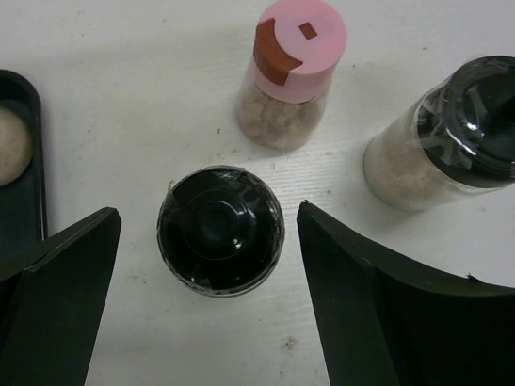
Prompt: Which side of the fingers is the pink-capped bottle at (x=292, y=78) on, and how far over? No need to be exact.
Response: Roughly 4 centimetres right.

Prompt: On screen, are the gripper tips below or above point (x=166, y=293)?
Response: In the image, the gripper tips are above point (x=166, y=293).

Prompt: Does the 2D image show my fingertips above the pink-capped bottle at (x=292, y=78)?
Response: No.

